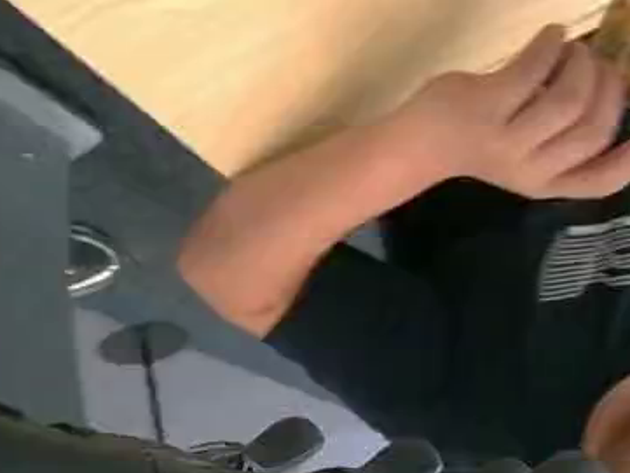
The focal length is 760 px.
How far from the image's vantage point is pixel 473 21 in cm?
51.8

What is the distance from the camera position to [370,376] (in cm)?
67.5

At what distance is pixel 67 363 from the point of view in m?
1.338

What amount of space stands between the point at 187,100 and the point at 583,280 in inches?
17.81

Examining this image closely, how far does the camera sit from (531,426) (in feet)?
2.284

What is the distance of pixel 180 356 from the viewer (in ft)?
8.702

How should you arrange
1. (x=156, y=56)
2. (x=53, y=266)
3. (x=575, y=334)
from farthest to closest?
1. (x=53, y=266)
2. (x=575, y=334)
3. (x=156, y=56)

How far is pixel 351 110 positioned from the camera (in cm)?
56.1

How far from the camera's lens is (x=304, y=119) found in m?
0.555

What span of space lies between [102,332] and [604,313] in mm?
1875

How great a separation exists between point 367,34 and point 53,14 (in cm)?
18.9

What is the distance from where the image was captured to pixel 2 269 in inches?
50.90

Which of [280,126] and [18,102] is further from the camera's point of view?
[18,102]

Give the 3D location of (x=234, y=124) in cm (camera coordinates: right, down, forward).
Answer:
(-5.4, -7.7, 54.2)

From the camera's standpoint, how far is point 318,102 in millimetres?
545

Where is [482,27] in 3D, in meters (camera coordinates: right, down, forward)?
(0.116, -0.143, 0.522)

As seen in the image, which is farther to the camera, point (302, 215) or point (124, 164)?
point (124, 164)

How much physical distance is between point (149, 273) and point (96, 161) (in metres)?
0.518

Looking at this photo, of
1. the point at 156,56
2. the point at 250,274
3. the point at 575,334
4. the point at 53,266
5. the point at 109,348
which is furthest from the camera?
the point at 109,348

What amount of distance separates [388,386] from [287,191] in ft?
0.757

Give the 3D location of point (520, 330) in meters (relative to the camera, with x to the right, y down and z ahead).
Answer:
(0.198, 0.090, 0.707)

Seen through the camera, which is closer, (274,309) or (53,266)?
(274,309)

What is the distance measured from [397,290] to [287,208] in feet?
0.584
